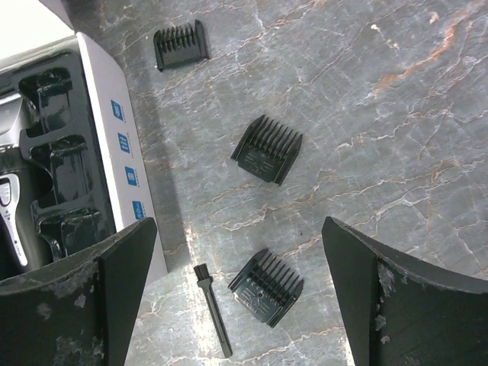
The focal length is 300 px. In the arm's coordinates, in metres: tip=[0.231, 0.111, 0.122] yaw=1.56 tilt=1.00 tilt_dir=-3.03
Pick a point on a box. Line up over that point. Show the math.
Box: at (44, 33)
Where the gripper would land: (263, 222)
Offset right in the image ≈ -0.164 m
Offset up in the image ≈ 0.149 m
Image right, in the arm's axes = (cos(yaw), sin(yaw)) = (cos(1.56), sin(1.56)) = (0.011, 1.000)
Image up, in the arm's axes = (-sin(yaw), cos(yaw)) = (-1.000, 0.011)
Move = offset right · image right + offset up · image up = -0.164 · (0.011, 1.000) + 0.149 · (-1.000, 0.011) = (-0.151, -0.162) m
Goal = tip + move = (0.231, 0.111) + (-0.151, -0.162) = (0.080, -0.051) m
Distance to move = √((-0.151)² + (-0.162)²) = 0.221 m
Already lined up (within 0.02 m)? 0.221 ≥ 0.02, so no
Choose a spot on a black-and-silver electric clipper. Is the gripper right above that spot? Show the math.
Black-and-silver electric clipper: at (19, 190)
Where the gripper would land: (263, 222)
Offset right in the image ≈ -0.195 m
Offset up in the image ≈ 0.027 m
Image right, in the arm's axes = (cos(yaw), sin(yaw)) = (cos(1.56), sin(1.56)) = (0.011, 1.000)
Image up, in the arm's axes = (-sin(yaw), cos(yaw)) = (-1.000, 0.011)
Move = offset right · image right + offset up · image up = -0.195 · (0.011, 1.000) + 0.027 · (-1.000, 0.011) = (-0.029, -0.195) m
Goal = tip + move = (0.231, 0.111) + (-0.029, -0.195) = (0.202, -0.084) m
Distance to move = √((-0.029)² + (-0.195)²) = 0.197 m
Lined up (within 0.02 m)? 0.197 ≥ 0.02, so no
